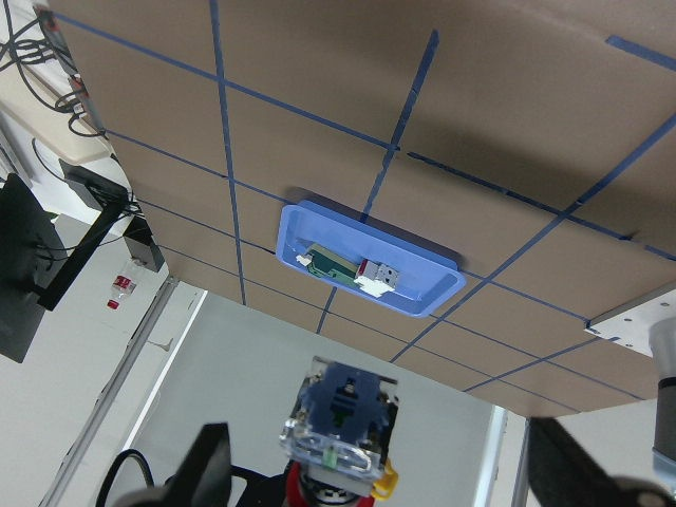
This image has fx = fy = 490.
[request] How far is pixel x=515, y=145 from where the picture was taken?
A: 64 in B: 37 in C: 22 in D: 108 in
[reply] C
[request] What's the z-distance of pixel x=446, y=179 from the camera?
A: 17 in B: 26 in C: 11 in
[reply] B
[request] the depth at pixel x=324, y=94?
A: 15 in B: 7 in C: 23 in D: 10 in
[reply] C
